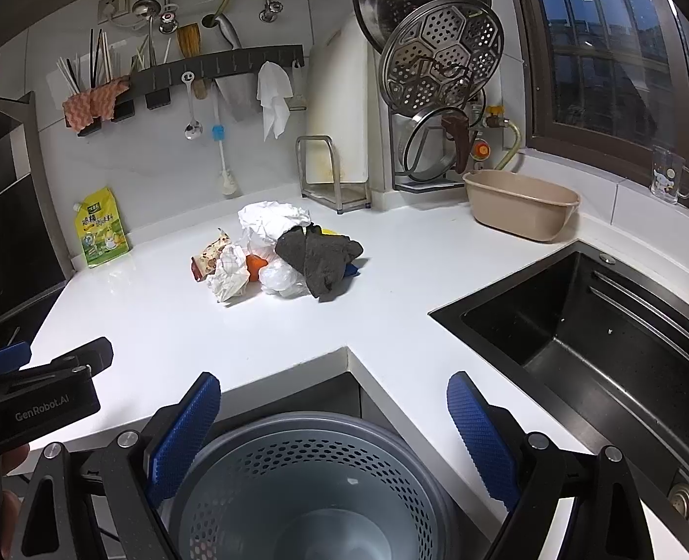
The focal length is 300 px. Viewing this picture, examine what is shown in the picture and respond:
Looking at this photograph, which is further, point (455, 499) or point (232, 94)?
point (232, 94)

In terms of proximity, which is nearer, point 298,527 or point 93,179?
point 298,527

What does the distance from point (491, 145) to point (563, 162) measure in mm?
187

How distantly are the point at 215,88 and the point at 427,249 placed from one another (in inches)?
24.33

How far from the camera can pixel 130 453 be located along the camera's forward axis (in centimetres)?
5.7

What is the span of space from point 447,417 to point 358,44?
61.9cm

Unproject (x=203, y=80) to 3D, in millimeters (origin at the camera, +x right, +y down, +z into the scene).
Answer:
(-329, -488, 552)

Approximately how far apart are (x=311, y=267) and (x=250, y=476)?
0.843 feet

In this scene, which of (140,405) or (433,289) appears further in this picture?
(433,289)

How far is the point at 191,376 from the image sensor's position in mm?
253

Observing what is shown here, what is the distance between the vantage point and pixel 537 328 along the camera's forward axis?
43.7 centimetres

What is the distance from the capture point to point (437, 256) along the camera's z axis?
1.422 feet

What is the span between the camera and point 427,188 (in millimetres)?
584

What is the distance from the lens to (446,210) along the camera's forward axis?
0.625 meters

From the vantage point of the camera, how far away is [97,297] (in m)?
0.416

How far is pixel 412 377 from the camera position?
240mm

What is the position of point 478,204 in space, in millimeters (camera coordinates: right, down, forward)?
(249, -143, 512)

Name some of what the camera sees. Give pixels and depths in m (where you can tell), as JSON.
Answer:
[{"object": "black sink", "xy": [602, 339]}, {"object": "cutting board rack", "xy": [335, 173], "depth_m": 0.591}, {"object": "grey perforated bin", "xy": [313, 511], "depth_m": 0.365}, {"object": "beige tub", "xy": [521, 204], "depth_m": 0.430}, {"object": "rag", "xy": [318, 258], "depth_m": 0.338}]
